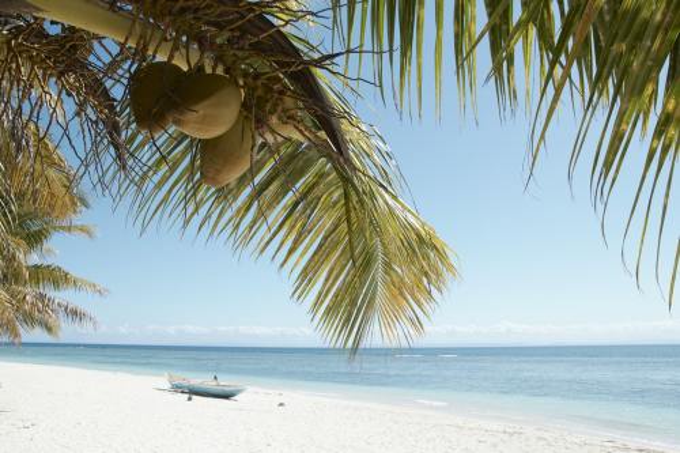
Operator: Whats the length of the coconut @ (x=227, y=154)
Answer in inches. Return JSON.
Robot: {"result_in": 9.4}
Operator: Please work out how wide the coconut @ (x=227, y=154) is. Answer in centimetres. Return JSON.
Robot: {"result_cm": 15.9}
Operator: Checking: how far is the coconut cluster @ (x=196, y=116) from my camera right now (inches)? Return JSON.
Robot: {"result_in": 105.6}
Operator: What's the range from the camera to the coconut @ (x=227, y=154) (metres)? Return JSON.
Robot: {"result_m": 2.835}
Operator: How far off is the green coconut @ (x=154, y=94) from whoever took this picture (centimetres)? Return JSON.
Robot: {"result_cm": 277.1}
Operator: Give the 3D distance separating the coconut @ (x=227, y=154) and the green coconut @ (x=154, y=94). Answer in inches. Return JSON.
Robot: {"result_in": 11.1}
